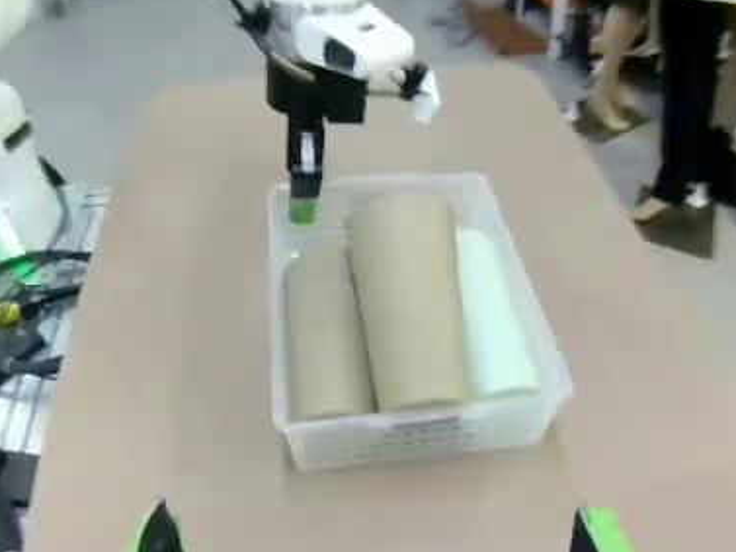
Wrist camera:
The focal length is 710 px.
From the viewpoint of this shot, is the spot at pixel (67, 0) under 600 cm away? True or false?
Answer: True
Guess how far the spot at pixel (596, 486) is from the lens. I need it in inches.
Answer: 19.7 in
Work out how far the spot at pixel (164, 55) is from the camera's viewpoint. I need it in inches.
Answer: 121.6 in
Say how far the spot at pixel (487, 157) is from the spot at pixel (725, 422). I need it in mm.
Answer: 435 mm
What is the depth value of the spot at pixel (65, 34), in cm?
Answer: 341.1 cm
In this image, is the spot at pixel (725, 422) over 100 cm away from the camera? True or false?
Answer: False
